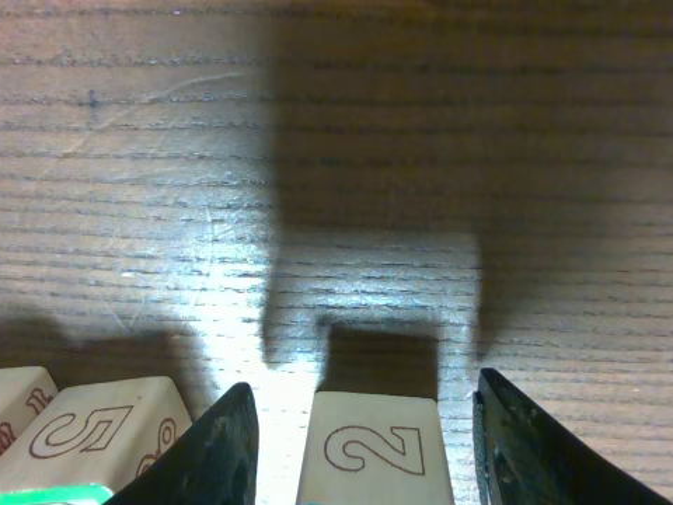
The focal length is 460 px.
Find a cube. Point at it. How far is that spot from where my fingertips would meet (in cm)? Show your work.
Where the fingertips would meet: at (353, 417), depth ≈ 9.5 cm
Cube: at (376, 453), depth ≈ 8.9 cm
Ahead = object depth − fingertip depth = 8.9 − 9.5 = -0.6 cm
Right of the fingertips ≈ 0.5 cm
Down from the fingertips ≈ 0.5 cm
Distance = √(ahead² + right² + down²) = √((-0.6)² + 0.5² + 0.5²) = 0.9 cm
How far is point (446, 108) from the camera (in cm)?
8.2
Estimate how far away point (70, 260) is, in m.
0.10
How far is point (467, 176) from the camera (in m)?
0.09
